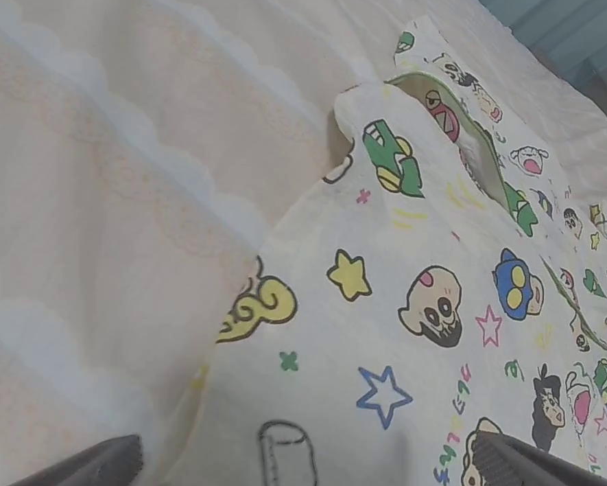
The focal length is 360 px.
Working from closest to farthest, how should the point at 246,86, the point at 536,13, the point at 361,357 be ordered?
the point at 361,357, the point at 246,86, the point at 536,13

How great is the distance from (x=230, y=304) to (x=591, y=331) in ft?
1.112

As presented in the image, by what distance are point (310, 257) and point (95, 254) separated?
75 mm

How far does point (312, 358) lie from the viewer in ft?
0.383

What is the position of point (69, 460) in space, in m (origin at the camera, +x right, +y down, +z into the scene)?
(-0.053, 0.048, 0.062)

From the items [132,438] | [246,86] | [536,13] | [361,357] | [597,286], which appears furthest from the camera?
[536,13]

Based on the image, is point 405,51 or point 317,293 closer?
point 317,293

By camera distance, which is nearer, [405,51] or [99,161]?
[99,161]

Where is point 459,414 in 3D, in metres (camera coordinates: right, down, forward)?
(0.073, 0.079, 0.146)

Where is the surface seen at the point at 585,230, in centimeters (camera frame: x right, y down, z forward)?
(35.1, -2.1, 37.3)

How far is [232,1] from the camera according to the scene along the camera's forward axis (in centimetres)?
18.6

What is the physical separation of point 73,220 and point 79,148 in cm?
2.7

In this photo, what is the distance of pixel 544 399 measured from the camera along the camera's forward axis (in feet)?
0.638

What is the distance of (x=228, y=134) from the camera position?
0.145 meters

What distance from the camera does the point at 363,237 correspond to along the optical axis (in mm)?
154

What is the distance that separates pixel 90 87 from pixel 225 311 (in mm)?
98

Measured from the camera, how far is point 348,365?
12.4 centimetres

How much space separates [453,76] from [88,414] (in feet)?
0.989

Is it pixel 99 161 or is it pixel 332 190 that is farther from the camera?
pixel 332 190

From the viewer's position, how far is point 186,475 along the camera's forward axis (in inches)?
3.18

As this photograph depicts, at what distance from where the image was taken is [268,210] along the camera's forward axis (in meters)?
0.140

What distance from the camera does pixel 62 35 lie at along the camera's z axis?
0.387ft

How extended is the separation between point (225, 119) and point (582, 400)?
0.320 m
